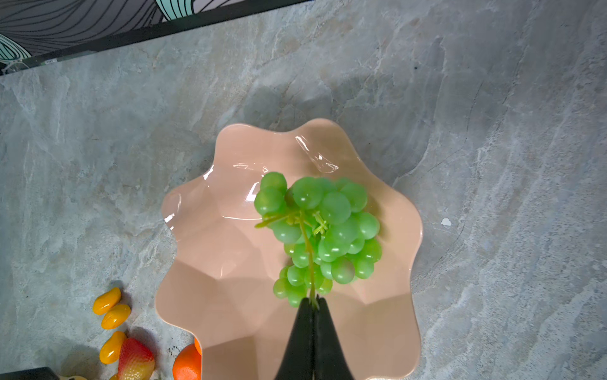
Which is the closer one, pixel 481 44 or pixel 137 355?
pixel 481 44

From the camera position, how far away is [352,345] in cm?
19.1

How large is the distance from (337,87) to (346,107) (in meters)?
0.03

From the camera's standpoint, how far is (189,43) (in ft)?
1.01

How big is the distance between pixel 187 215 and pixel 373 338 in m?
0.21

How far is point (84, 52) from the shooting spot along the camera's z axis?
1.241 ft

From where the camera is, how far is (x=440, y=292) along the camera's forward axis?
0.21m

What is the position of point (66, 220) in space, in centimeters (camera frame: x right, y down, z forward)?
(-40.5, 5.1, 35.1)

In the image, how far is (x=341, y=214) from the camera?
0.14m

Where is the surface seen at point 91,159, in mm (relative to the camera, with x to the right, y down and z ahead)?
(-357, -42, 345)

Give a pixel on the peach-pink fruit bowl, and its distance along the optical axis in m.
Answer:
[230,296], 0.239 m

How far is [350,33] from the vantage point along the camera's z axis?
0.25 metres

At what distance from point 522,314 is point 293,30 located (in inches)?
14.53

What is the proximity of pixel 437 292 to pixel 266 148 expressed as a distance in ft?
0.71

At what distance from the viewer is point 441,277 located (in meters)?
0.21

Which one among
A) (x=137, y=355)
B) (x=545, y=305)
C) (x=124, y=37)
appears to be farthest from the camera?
(x=124, y=37)

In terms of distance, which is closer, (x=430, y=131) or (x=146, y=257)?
(x=430, y=131)

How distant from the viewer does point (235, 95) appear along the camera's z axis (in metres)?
0.28
